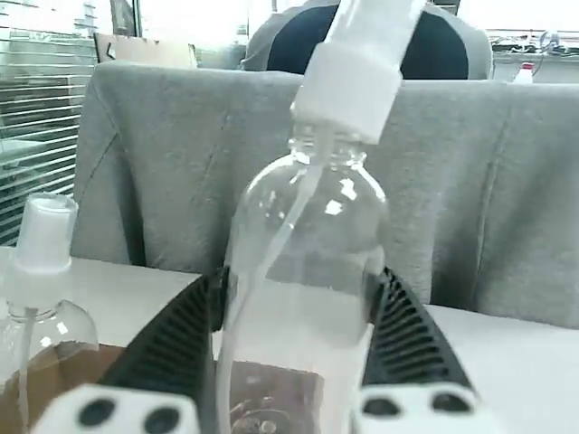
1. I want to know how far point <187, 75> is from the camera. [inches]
around 15.1 inches
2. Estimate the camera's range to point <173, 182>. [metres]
around 0.432 metres
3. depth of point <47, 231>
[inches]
around 6.2 inches
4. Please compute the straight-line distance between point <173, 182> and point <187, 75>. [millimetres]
around 111 millimetres
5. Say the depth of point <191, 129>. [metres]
around 0.405 metres
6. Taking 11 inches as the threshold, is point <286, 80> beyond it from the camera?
yes
